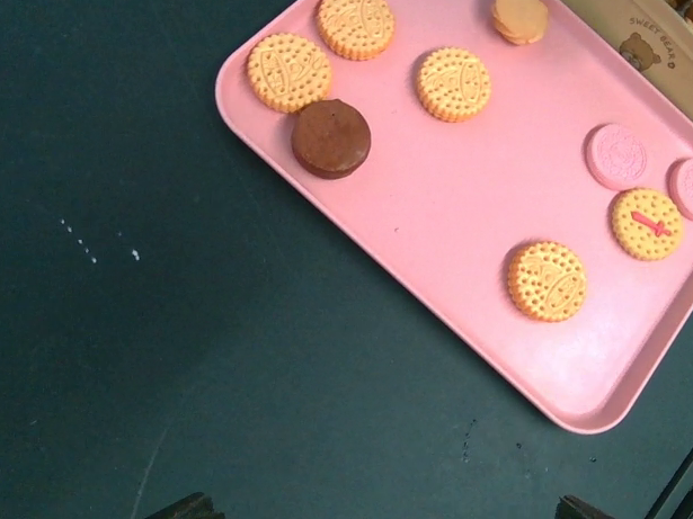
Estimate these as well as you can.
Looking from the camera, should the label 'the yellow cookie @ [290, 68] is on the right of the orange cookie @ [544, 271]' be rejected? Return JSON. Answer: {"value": "yes"}
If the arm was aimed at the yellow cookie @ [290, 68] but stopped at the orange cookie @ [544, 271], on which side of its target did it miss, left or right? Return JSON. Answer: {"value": "right"}
